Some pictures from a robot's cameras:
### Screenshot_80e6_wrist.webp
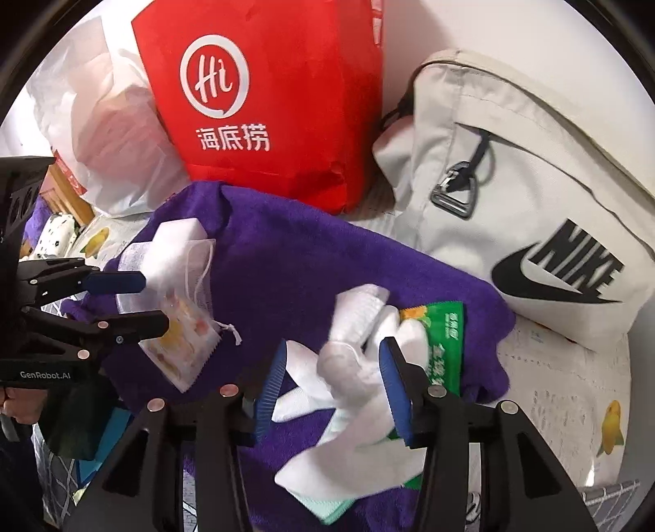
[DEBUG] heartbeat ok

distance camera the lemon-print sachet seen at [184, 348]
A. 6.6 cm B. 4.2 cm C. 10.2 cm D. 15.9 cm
D. 15.9 cm
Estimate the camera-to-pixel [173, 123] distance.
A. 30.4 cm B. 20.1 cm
B. 20.1 cm
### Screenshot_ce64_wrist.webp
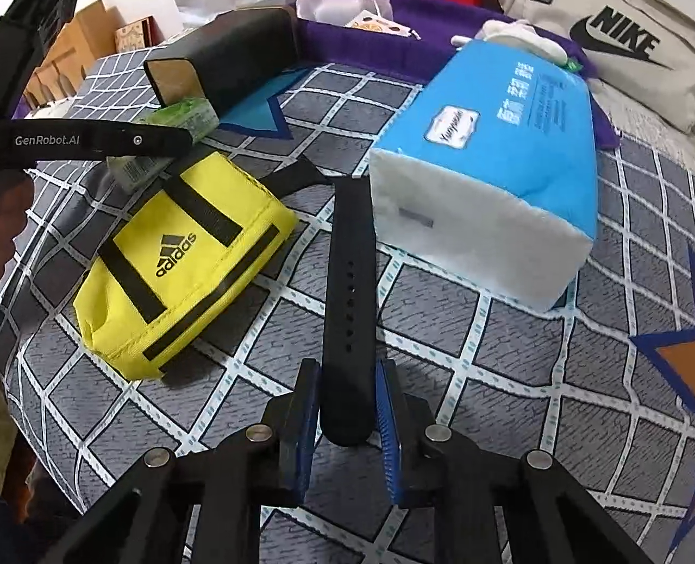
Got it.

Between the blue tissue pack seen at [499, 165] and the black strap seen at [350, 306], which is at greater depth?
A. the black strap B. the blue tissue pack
A. the black strap
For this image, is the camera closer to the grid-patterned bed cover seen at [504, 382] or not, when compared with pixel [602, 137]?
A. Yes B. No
A. Yes
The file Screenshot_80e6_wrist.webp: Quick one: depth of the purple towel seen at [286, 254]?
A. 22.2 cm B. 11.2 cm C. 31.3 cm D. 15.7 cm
A. 22.2 cm
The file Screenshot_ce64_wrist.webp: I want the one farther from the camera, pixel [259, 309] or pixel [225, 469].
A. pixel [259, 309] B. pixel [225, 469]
A. pixel [259, 309]
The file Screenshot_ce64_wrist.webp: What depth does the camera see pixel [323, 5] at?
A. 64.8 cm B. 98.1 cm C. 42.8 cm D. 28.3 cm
D. 28.3 cm
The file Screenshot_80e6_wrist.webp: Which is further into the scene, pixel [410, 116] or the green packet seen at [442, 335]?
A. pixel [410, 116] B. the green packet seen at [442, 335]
A. pixel [410, 116]
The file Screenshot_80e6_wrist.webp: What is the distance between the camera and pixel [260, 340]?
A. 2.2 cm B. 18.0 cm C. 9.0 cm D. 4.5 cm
B. 18.0 cm
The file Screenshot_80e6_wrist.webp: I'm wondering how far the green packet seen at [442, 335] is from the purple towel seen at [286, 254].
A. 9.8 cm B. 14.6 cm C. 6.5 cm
B. 14.6 cm
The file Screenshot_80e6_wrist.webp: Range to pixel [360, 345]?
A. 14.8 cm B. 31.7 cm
A. 14.8 cm
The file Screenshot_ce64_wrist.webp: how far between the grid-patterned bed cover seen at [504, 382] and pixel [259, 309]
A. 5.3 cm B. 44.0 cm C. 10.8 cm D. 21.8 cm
C. 10.8 cm
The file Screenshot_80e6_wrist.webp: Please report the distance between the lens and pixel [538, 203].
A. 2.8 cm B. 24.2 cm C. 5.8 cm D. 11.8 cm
D. 11.8 cm
